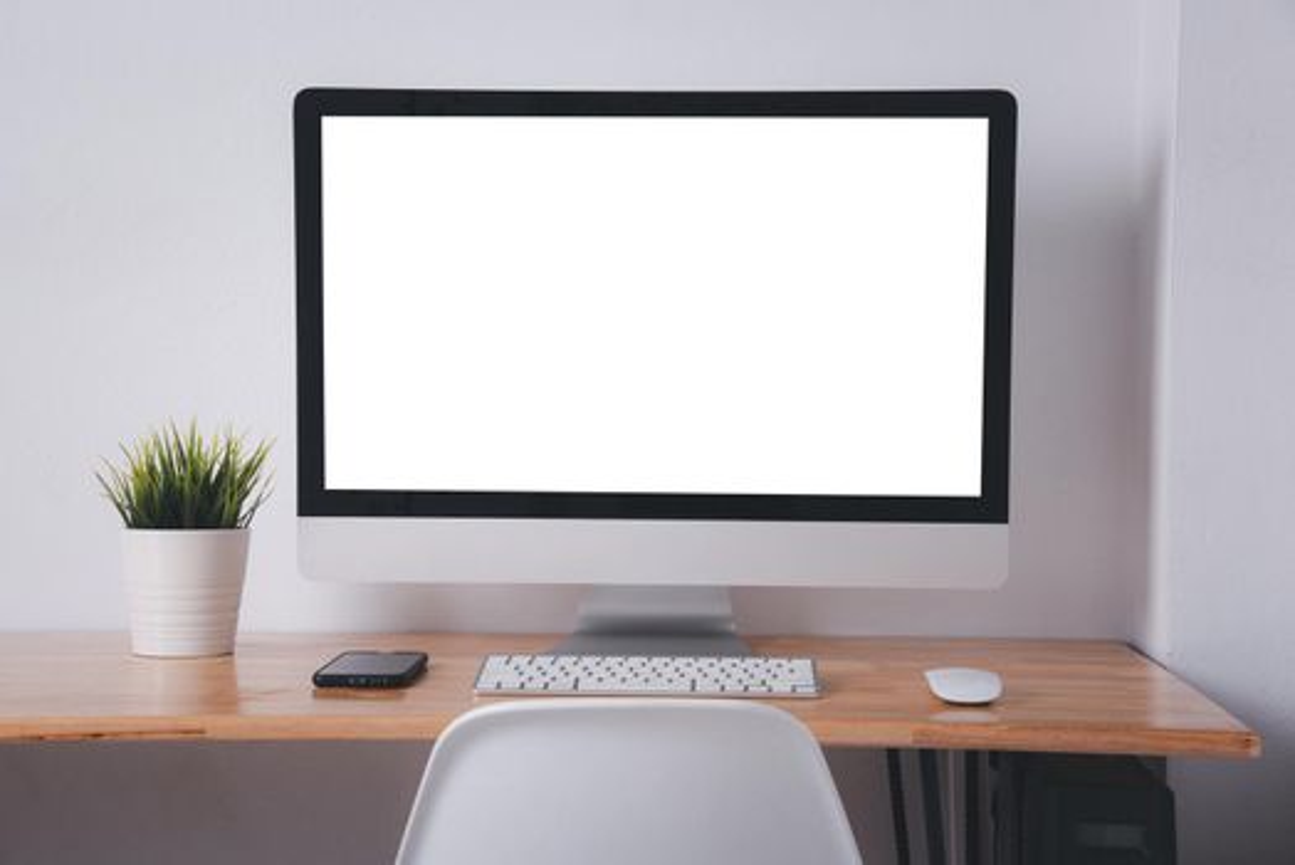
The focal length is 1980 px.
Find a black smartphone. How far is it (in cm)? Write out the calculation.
Position in the image: (371, 670)
Opposite edges: (315, 675), (426, 666)
Size in the image = √((426 − 315)² + (675 − 666)²) = 111 px
True size ≈ 9.6 cm
Distance = focal length × true size / size in the image = 1980 × 9.6 / 111 = 171.2 cm
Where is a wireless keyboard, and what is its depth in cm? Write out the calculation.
Position in the image: (648, 675)
Opposite edges: (478, 675), (816, 678)
Size in the image = √((816 − 478)² + (678 − 675)²) = 338 px
True size ≈ 28.1 cm
Distance = focal length × true size / size in the image = 1980 × 28.1 / 338 = 164.6 cm
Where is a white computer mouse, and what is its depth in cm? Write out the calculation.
Position in the image: (965, 685)
Opposite edges: (928, 680), (1002, 690)
Size in the image = √((1002 − 928)² + (690 − 680)²) = 75 px
True size ≈ 6.1 cm
Distance = focal length × true size / size in the image = 1980 × 6.1 / 75 = 161.0 cm
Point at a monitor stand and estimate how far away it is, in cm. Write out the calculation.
Position in the image: (656, 621)
Opposite edges: (577, 624), (732, 621)
Size in the image = √((732 − 577)² + (624 − 621)²) = 155 px
True size ≈ 14.5 cm
Distance = focal length × true size / size in the image = 1980 × 14.5 / 155 = 185.2 cm
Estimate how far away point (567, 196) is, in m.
1.774
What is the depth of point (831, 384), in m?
1.772
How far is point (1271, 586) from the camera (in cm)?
182.2
